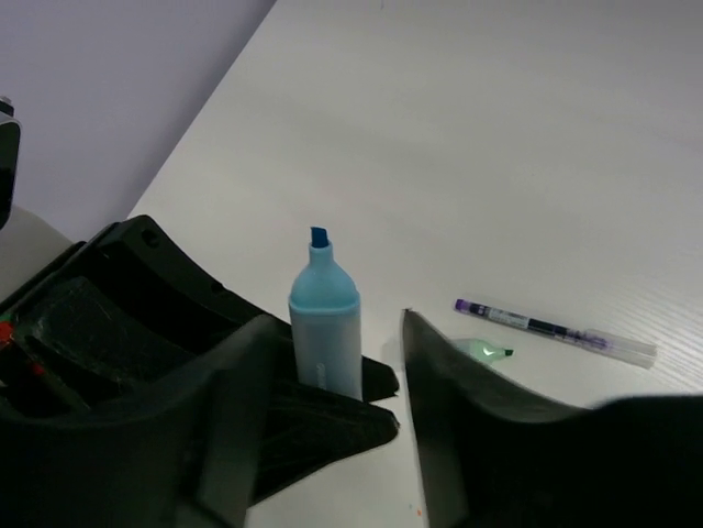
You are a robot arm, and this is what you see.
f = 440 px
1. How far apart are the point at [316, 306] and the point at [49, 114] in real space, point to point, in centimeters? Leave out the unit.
53
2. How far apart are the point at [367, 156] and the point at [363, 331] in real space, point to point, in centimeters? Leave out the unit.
18
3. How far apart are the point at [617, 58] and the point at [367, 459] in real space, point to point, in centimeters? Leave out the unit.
40
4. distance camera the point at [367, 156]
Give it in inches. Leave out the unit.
18
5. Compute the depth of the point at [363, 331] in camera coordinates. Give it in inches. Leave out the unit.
15
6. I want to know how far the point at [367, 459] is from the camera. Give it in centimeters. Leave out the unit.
35
